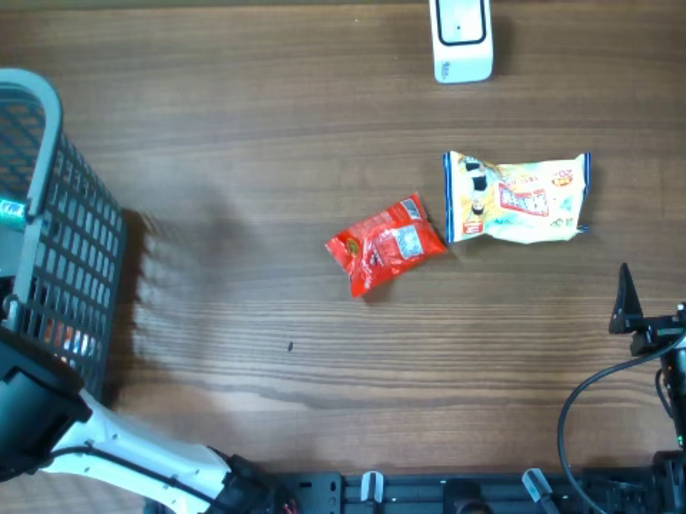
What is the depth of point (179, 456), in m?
0.63
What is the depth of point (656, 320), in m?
0.69
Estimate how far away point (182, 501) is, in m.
0.64
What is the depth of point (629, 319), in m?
0.69
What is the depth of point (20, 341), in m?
0.51
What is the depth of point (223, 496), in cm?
67.0
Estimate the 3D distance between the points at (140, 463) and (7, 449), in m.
0.12
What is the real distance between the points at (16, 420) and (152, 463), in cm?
13.9
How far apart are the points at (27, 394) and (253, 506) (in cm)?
32.0
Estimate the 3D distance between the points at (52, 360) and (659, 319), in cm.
57.0
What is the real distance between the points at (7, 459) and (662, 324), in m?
0.60
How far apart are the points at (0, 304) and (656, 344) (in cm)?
73.2
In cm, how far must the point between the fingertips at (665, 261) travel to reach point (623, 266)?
5.2
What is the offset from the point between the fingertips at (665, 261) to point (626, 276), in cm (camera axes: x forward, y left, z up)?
-2.2, 5.1, -1.6
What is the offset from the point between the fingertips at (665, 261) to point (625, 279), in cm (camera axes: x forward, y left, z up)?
-2.3, 5.3, -1.9
